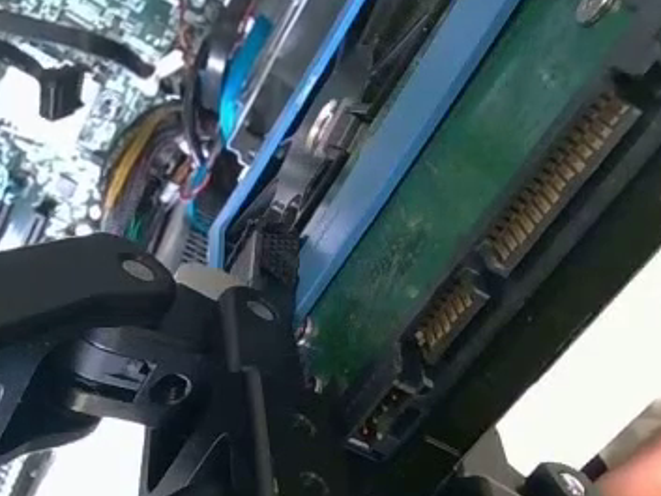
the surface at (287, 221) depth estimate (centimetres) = 16
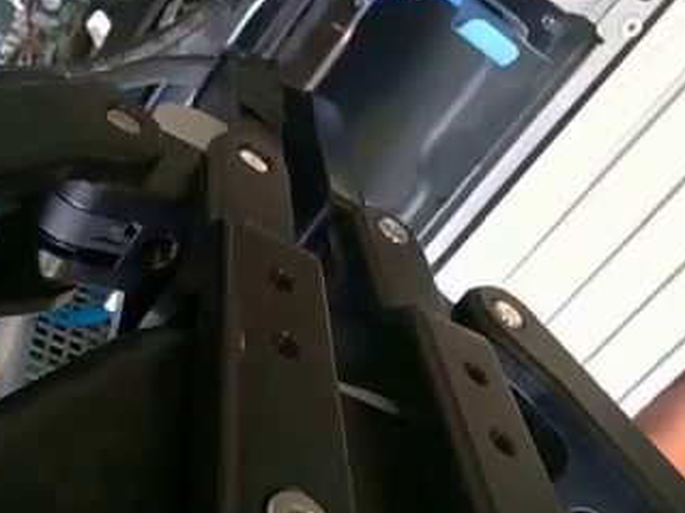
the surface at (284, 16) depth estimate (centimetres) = 20
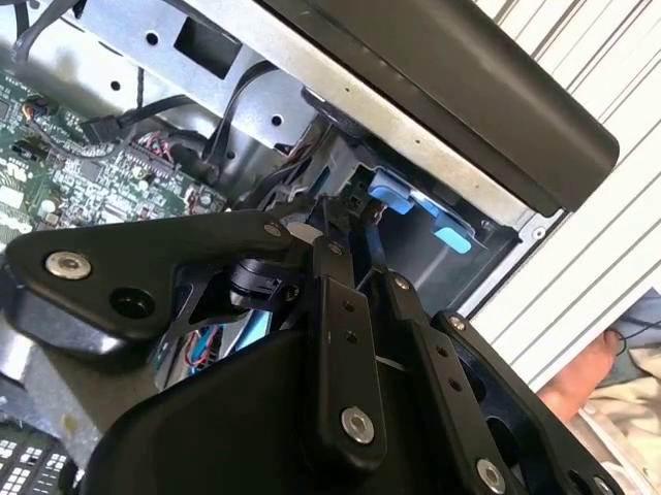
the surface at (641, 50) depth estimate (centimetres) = 29
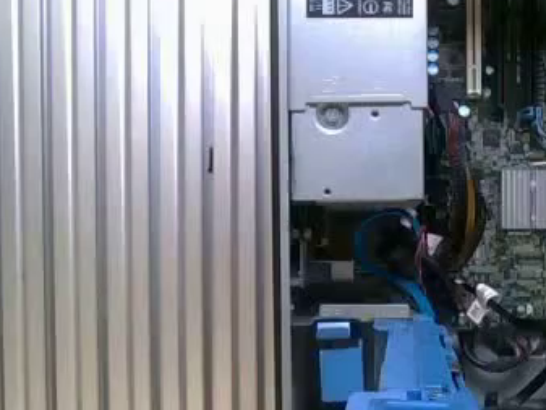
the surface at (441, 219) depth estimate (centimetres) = 41
